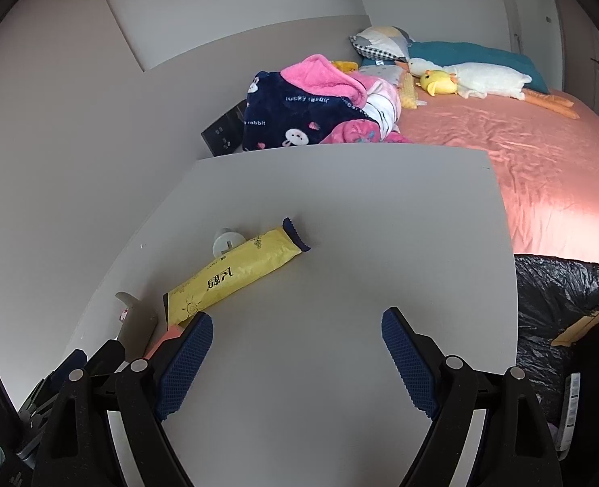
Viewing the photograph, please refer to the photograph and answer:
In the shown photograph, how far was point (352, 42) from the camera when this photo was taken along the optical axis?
117.7 centimetres

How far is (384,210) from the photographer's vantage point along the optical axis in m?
0.211

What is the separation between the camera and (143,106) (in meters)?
0.318

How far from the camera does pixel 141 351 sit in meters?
0.183

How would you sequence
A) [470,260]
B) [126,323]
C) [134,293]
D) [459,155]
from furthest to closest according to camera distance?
[134,293] > [459,155] > [126,323] > [470,260]

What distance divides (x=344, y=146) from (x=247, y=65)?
0.444m

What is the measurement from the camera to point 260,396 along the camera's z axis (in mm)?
143

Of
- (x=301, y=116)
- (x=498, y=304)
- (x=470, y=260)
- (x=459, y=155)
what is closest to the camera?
(x=498, y=304)

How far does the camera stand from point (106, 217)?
302mm

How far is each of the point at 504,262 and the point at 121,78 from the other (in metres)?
0.551

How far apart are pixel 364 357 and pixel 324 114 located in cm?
41.8

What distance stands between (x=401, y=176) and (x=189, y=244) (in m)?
0.247

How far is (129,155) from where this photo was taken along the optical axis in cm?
32.0

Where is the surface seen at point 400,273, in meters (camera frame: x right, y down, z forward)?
(0.074, 0.021, 0.170)

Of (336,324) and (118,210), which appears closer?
(336,324)

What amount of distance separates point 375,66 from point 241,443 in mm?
1716

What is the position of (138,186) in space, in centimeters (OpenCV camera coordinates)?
(-27.3, -9.8, 34.9)

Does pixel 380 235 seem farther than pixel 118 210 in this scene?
No

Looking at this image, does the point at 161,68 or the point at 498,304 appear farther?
the point at 161,68

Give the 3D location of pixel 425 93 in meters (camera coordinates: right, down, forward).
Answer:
(0.646, -0.768, 0.978)

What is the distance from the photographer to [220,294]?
193 mm

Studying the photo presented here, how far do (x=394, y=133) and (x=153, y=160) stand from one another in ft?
2.012

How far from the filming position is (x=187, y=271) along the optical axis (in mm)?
244
